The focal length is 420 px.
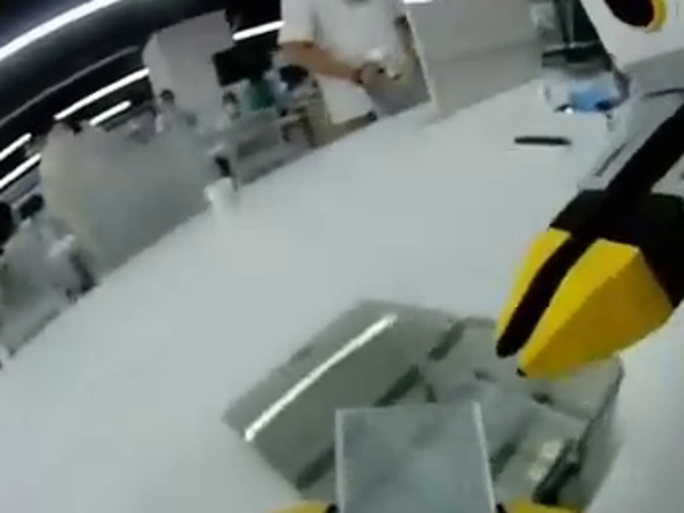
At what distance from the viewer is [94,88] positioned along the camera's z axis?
4562mm

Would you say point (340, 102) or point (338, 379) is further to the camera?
point (340, 102)

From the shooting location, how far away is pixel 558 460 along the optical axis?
0.517ft

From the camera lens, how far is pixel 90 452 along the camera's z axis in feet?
1.23

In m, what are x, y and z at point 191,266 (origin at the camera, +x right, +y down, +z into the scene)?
(-0.284, 0.011, 0.759)

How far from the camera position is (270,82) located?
409.7cm

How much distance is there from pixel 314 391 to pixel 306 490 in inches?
3.89

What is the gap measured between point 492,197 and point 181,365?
0.46 metres

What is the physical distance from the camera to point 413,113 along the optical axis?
1381 mm

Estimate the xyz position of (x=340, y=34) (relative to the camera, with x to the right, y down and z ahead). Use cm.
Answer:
(-3.8, -86.7, 148.1)

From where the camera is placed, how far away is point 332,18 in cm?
146.1

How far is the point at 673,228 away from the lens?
8.8 cm

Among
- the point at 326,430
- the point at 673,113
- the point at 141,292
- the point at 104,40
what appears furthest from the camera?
the point at 104,40

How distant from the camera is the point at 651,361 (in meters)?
0.23

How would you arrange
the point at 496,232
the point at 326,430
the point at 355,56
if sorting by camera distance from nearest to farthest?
the point at 326,430 < the point at 496,232 < the point at 355,56

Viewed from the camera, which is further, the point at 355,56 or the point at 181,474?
the point at 355,56

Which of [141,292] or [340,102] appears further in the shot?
[340,102]

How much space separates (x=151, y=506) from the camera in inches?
11.06

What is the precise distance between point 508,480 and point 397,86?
62.49 inches

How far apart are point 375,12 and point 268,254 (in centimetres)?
131.4

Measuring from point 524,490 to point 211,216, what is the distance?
1005mm

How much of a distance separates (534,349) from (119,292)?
0.90 m

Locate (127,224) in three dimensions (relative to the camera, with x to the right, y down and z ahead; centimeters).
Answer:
(-65.7, -11.8, 117.2)
